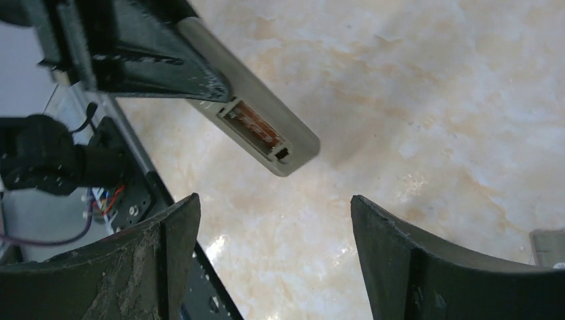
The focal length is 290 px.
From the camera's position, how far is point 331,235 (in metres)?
0.273

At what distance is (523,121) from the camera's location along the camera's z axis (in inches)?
8.21

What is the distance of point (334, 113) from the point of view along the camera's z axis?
284 mm

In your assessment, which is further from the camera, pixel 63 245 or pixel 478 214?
pixel 63 245

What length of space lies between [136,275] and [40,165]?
1.106ft

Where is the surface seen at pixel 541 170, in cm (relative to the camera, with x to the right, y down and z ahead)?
(18.2, 0.6, 20.1)

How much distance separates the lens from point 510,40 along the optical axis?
0.714 feet

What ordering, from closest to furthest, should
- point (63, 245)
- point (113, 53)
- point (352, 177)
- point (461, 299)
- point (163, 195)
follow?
point (461, 299)
point (113, 53)
point (352, 177)
point (163, 195)
point (63, 245)

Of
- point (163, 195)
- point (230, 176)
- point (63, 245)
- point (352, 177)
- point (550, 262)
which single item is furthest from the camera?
point (63, 245)

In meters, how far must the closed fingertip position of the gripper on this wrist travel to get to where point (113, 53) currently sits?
0.129

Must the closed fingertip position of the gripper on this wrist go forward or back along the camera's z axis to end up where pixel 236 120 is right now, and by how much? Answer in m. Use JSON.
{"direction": "forward", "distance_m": 0.062}

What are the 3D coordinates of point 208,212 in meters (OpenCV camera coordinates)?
(-0.091, 0.062, 0.354)

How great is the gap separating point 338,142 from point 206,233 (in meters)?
0.196

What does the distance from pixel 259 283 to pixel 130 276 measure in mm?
248

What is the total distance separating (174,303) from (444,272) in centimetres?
9.7

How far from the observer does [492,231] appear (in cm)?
21.1

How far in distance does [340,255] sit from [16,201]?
75.0 centimetres

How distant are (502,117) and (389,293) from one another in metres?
0.191

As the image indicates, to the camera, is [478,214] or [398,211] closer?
[478,214]

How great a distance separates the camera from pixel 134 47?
171 millimetres

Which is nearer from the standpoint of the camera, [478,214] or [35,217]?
[478,214]

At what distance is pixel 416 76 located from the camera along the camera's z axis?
0.249 metres

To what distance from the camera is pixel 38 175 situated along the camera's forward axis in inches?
12.98

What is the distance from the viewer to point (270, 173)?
31.5 cm

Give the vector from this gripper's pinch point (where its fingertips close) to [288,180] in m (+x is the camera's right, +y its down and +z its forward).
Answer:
(0.010, -0.001, 0.154)

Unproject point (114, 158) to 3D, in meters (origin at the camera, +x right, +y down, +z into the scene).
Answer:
(-0.248, -0.005, 0.421)

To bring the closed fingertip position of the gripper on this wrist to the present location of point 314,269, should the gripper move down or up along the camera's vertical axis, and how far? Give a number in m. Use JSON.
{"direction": "down", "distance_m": 0.083}
